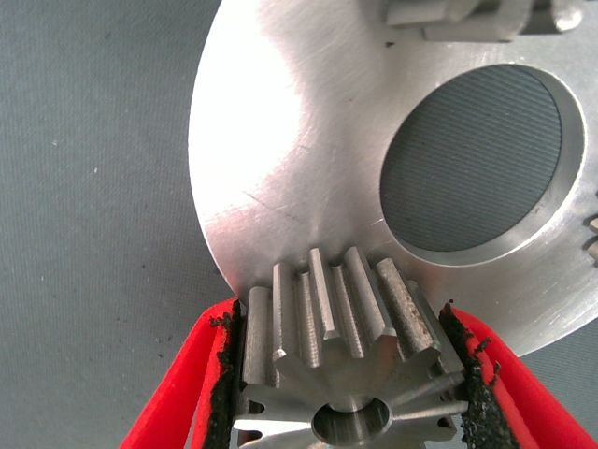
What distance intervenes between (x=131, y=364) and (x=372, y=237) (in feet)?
0.28

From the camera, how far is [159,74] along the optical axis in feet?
0.26

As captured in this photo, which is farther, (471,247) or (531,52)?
(471,247)

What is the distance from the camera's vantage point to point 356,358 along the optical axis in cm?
6.9

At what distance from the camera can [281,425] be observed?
2.97 inches

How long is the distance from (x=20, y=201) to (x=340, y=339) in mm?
84

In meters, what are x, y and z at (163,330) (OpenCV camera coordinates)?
(-0.043, 0.031, 0.111)

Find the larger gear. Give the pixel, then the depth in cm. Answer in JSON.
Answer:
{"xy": [341, 360], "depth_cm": 6.9}

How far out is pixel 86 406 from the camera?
0.404ft

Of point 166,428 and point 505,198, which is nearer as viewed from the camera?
point 166,428

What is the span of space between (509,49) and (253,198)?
65 millimetres

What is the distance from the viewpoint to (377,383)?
0.07 metres

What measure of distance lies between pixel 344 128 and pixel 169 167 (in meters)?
0.04

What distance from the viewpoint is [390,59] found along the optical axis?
0.245 ft

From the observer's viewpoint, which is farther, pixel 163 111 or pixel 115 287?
pixel 115 287

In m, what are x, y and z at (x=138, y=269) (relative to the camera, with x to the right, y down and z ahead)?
(-0.046, 0.011, 0.100)

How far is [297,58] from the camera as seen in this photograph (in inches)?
2.86

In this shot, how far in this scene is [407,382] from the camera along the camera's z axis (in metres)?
0.07
